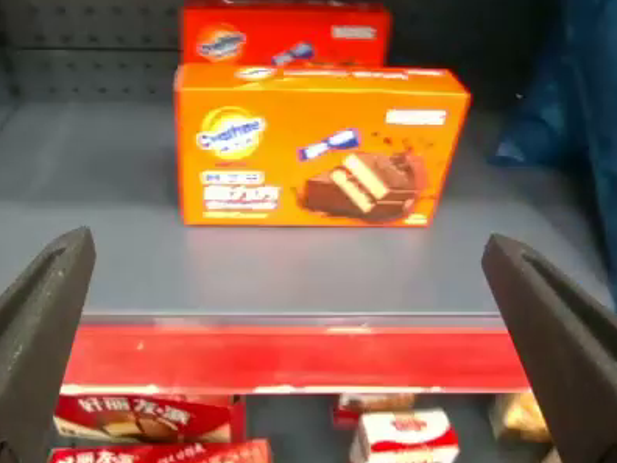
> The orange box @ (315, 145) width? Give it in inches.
4.1
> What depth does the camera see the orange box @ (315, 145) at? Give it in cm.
32.6
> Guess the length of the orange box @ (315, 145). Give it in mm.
177
